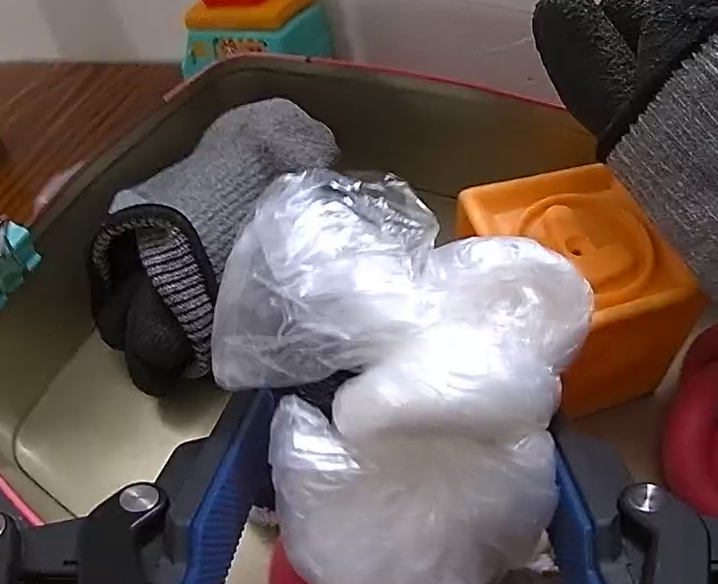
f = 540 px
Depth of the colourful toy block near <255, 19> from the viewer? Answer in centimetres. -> 24.2 cm.
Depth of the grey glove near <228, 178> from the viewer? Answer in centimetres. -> 16.1 cm.
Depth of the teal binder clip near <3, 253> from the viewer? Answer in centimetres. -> 13.7 cm.
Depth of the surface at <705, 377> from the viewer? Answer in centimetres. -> 13.1 cm.
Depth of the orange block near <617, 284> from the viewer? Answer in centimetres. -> 12.1 cm.
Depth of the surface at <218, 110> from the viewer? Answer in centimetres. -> 20.9 cm.
